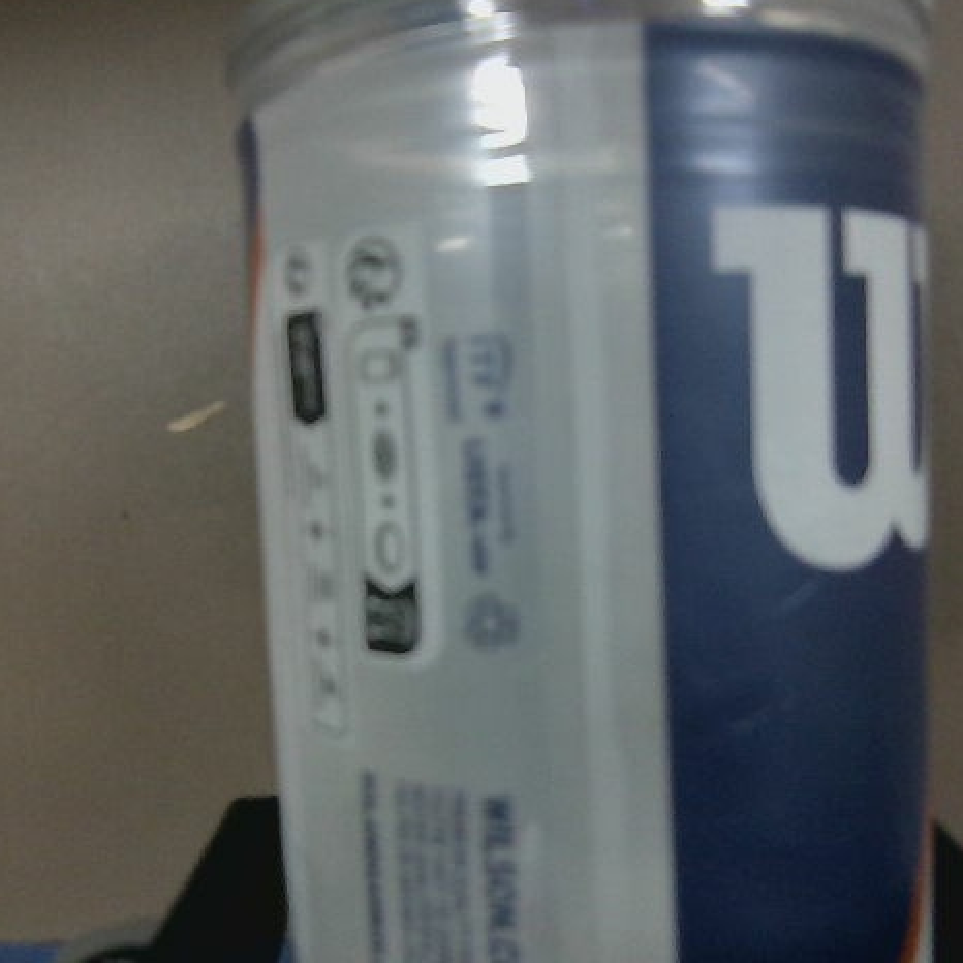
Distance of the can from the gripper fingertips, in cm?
That's about 11.4 centimeters.
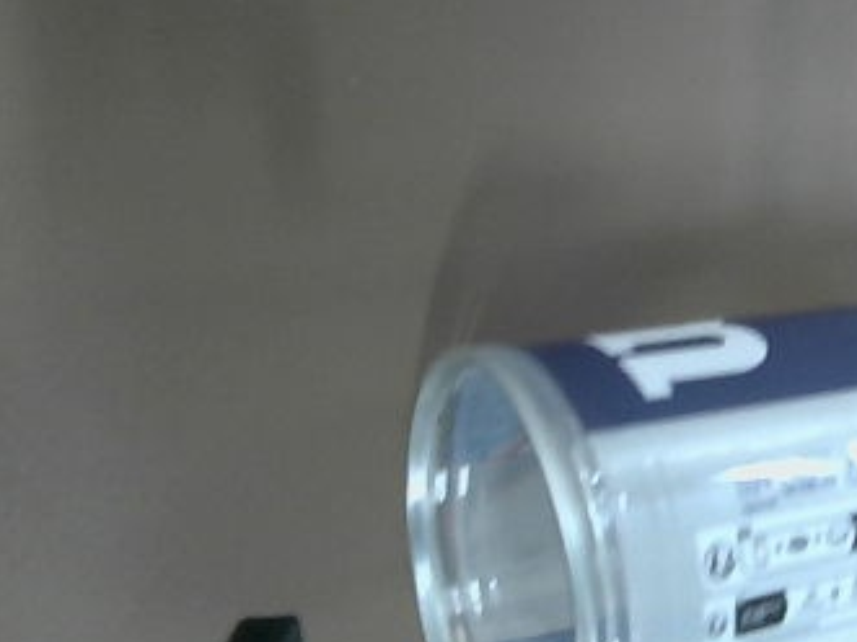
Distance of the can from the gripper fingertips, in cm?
That's about 3.9 centimeters.
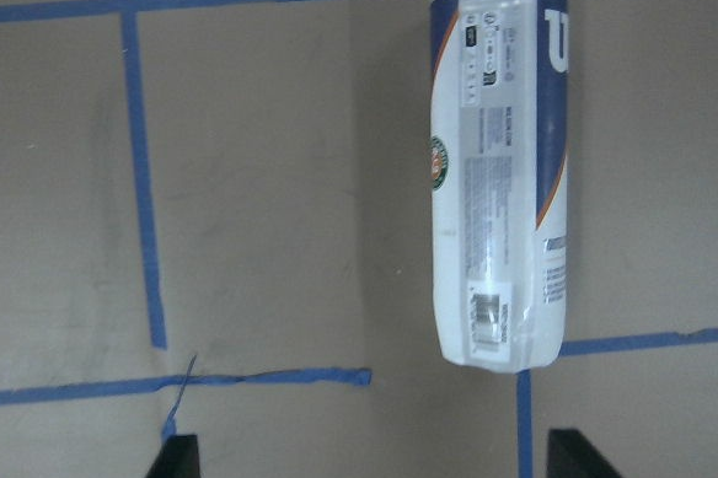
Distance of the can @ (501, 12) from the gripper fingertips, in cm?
That's about 22.6 centimeters.
